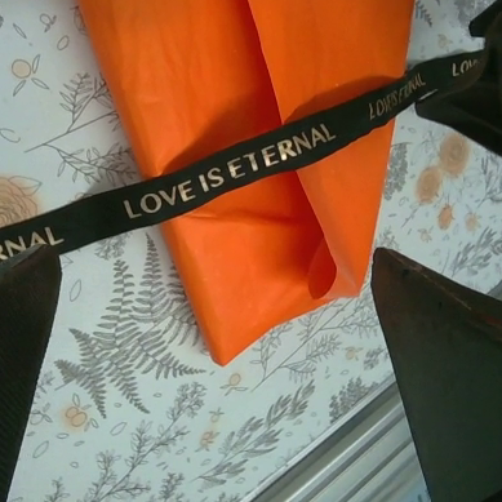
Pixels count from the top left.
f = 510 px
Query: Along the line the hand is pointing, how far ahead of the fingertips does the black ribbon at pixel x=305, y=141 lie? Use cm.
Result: 11.7cm
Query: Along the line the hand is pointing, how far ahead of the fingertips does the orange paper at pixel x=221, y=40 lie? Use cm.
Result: 14.5cm
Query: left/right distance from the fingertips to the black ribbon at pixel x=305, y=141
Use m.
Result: right by 0.049m
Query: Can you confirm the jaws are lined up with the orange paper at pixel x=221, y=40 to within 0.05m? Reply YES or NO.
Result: YES
